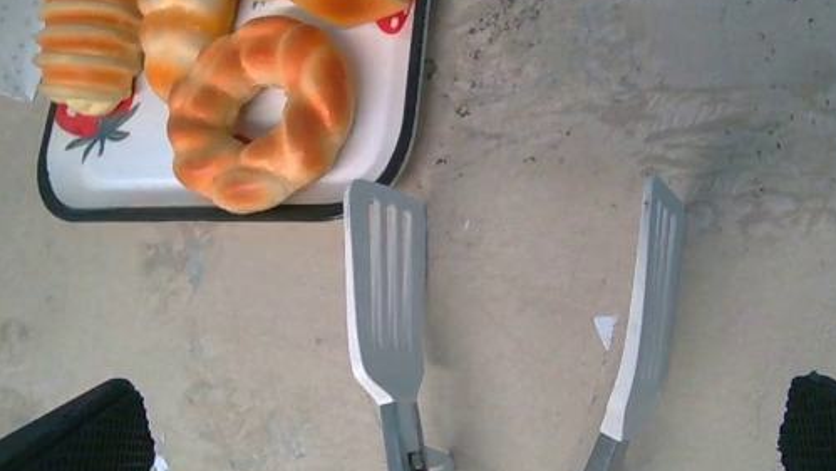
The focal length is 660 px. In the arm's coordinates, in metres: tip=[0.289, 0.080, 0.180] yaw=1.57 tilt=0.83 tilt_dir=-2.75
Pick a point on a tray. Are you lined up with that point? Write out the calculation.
Tray: pixel (103, 166)
Where the gripper would land, going straight down: (621, 388)
Gap right in the image ≈ -0.316 m
Gap up in the image ≈ 0.127 m
Image right, in the arm's axes = (cos(yaw), sin(yaw)) = (cos(1.57), sin(1.57)) = (0.001, 1.000)
Image up, in the arm's axes = (-sin(yaw), cos(yaw)) = (-1.000, 0.001)
Move = gap right × image right + gap up × image up = -0.316 × (0.001, 1.000) + 0.127 × (-1.000, 0.001) = (-0.127, -0.316) m
Target = tip + move = (0.289, 0.080) + (-0.127, -0.316) = (0.162, -0.236) m
Length of the move = √((-0.127)² + (-0.316)²) = 0.341 m
Lined up (within 0.02 m)? 0.341 ≥ 0.02, so no
